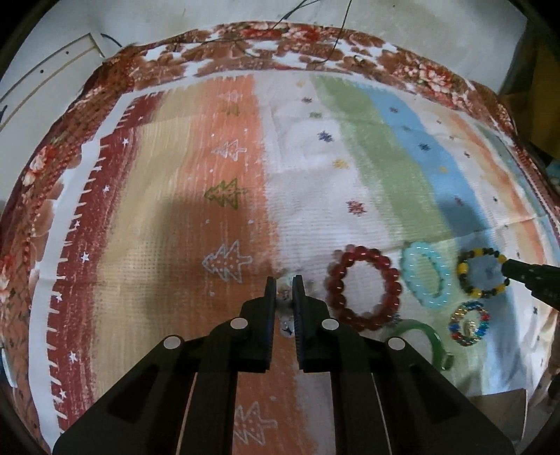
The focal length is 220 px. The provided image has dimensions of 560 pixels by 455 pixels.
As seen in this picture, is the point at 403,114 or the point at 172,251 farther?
the point at 403,114

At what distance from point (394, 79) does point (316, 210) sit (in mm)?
612

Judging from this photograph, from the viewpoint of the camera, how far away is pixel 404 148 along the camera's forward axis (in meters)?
0.284

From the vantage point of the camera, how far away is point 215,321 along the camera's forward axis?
0.484ft

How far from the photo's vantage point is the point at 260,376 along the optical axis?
0.423 ft

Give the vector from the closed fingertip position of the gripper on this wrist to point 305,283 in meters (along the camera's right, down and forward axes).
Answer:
(0.018, 0.007, 0.040)

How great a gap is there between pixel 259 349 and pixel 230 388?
0.020 m

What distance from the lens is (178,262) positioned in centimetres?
16.8

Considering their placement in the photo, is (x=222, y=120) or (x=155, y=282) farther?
(x=222, y=120)

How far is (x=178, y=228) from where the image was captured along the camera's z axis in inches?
7.25

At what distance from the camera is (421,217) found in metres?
0.219

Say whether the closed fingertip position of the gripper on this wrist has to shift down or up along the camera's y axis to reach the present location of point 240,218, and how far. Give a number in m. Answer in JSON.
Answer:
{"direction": "up", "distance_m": 0.047}

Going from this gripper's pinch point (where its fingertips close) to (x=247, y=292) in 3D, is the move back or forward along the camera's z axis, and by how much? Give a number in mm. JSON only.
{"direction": "forward", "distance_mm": 32}

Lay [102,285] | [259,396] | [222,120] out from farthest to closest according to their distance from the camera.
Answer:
[222,120]
[102,285]
[259,396]

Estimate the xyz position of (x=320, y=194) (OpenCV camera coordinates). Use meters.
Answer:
(0.037, -0.038, 0.217)

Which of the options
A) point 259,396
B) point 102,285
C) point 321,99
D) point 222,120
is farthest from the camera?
point 321,99

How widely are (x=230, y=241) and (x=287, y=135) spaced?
0.163 metres

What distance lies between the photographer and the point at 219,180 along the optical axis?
214mm

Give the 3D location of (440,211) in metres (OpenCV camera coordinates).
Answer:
(0.206, -0.026, 0.227)

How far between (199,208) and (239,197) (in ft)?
0.134

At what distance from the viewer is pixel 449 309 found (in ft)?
0.536

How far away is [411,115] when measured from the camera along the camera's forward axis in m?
0.353

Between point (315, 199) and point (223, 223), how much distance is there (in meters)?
0.094

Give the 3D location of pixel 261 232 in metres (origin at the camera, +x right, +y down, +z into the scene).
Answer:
(-0.020, 0.001, 0.189)

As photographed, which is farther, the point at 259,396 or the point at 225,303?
the point at 225,303

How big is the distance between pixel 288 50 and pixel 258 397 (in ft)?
2.351

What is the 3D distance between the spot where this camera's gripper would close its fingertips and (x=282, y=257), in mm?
51
